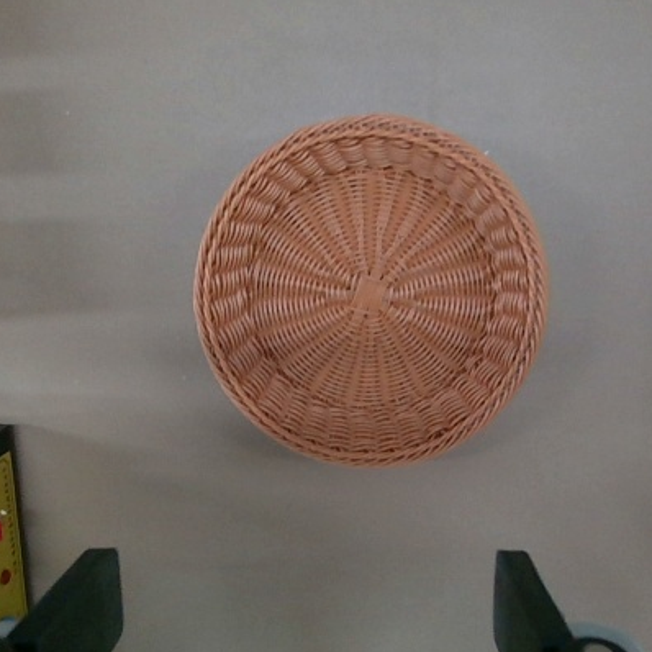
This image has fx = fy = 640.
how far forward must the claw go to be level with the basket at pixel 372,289 Roughly 41.7 cm.
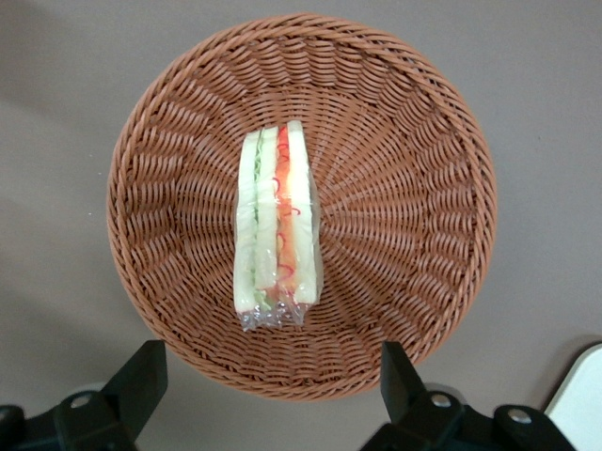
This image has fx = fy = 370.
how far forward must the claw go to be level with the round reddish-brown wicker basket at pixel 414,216 Roughly 15.3 cm.
